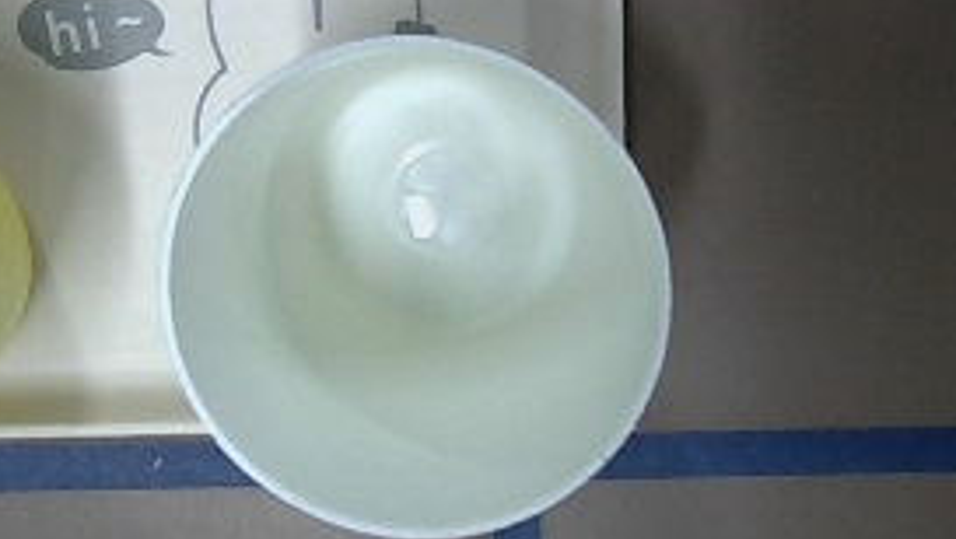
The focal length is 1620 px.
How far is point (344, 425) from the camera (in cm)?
27.7
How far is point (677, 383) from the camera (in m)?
0.332
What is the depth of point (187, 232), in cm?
24.7
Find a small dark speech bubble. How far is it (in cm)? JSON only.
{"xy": [85, 29], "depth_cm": 31.7}
